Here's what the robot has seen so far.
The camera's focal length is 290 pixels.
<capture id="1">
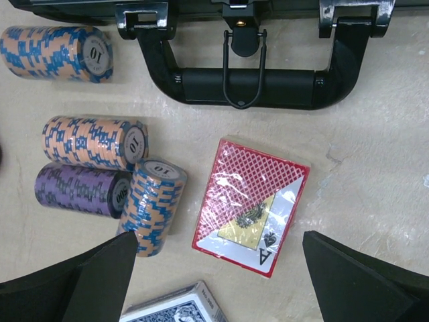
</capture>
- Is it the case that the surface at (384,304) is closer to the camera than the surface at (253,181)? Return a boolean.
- true
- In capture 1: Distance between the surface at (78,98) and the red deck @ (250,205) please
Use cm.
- around 17.2 centimeters
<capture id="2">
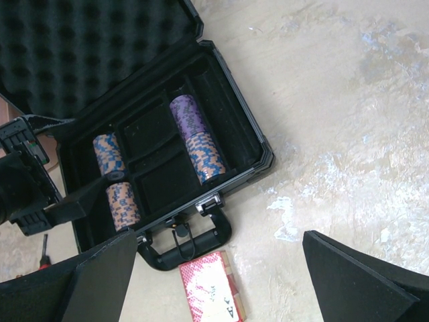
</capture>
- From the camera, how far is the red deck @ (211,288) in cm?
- around 37.4 centimeters
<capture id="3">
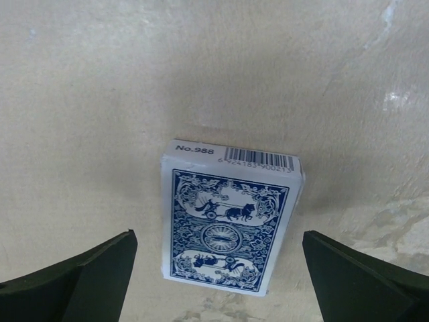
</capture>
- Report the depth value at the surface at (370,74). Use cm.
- around 12.0 centimeters
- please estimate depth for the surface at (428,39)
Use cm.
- around 11.0 centimeters
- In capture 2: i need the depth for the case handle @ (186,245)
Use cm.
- around 39.9 centimeters
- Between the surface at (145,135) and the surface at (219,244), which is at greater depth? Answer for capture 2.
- the surface at (145,135)
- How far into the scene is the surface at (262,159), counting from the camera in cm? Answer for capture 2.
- around 35.3 centimeters
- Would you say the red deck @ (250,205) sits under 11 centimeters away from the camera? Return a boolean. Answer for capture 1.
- false
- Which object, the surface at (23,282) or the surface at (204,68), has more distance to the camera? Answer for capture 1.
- the surface at (204,68)
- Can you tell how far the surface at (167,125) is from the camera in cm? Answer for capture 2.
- around 47.4 centimeters
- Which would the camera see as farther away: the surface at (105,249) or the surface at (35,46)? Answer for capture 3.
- the surface at (35,46)
